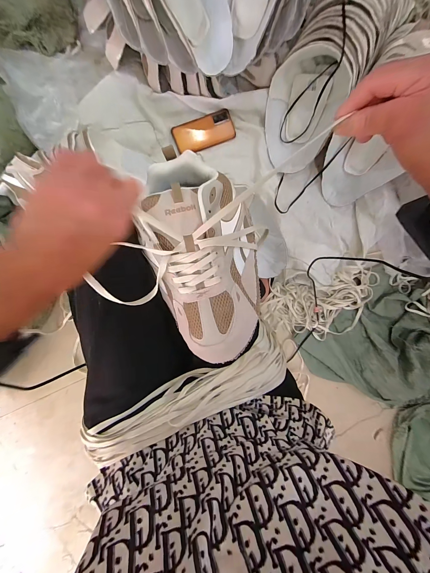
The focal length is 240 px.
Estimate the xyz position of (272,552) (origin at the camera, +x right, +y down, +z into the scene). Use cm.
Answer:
(4.4, 20.6, 18.3)

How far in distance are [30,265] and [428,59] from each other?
0.297 meters

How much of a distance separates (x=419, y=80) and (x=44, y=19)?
829mm

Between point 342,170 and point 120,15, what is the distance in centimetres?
61.3

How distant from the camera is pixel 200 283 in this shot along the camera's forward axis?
0.299 metres

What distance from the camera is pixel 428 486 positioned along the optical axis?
769 millimetres

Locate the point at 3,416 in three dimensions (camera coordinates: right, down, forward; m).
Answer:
(-0.619, 0.380, 0.695)

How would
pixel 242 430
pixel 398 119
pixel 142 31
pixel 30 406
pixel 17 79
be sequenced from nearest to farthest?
pixel 398 119, pixel 242 430, pixel 142 31, pixel 17 79, pixel 30 406

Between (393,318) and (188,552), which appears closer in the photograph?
(188,552)

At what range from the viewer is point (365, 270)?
71.0 cm

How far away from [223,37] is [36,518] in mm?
1373

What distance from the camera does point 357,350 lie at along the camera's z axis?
2.412 feet

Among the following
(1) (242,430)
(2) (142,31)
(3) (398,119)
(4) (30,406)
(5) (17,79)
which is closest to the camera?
(3) (398,119)

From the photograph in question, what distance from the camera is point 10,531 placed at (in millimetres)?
719

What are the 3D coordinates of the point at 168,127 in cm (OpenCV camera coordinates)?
(-12.4, -42.4, 63.0)

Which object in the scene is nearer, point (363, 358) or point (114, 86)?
point (114, 86)

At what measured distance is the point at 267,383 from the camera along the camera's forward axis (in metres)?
0.332

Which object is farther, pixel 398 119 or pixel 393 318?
pixel 393 318

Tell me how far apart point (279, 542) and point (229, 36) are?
807mm

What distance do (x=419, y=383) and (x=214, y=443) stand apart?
0.716 m

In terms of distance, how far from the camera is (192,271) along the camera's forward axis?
0.297 meters

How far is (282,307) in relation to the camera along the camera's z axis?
2.359ft

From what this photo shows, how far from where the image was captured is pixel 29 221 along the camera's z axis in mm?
163
